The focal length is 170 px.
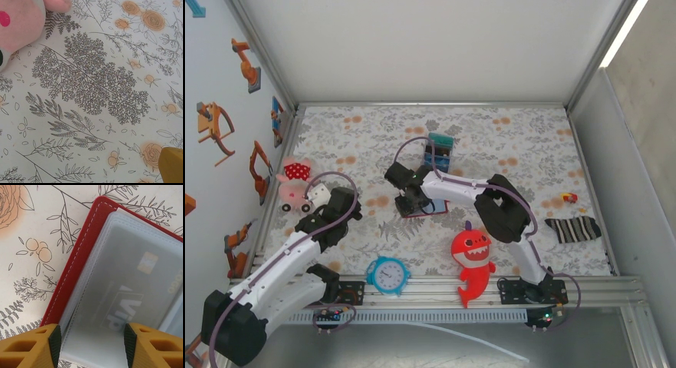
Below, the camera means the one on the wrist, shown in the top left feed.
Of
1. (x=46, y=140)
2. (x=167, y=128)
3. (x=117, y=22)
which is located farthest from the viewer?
(x=117, y=22)

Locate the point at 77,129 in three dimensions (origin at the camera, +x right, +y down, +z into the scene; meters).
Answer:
(-0.017, 0.043, 0.198)

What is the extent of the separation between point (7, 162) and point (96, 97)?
12.3 cm

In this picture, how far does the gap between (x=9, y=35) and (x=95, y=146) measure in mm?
149

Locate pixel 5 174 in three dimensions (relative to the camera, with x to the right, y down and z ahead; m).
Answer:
(-0.086, 0.084, 0.164)

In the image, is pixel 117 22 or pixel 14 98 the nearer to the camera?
pixel 14 98

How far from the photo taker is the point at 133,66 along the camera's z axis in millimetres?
247

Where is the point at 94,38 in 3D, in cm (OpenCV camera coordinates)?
(0.4, -7.4, 24.6)

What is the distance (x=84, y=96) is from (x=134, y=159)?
93 millimetres

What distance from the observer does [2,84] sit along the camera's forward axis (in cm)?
19.2

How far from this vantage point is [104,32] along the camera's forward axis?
0.833 feet

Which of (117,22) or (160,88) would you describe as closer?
(160,88)

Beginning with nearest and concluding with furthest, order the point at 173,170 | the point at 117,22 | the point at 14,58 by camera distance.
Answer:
the point at 173,170 < the point at 14,58 < the point at 117,22

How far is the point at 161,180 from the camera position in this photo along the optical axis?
203 millimetres

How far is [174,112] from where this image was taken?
238 mm

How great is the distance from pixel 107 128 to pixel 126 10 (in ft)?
0.62

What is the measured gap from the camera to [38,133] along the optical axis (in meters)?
0.18

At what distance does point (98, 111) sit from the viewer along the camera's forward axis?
211mm

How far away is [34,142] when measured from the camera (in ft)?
0.59

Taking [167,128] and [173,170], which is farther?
[167,128]

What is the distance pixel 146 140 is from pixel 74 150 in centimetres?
8.8

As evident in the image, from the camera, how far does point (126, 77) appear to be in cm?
23.7

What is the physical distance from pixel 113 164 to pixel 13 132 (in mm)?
116
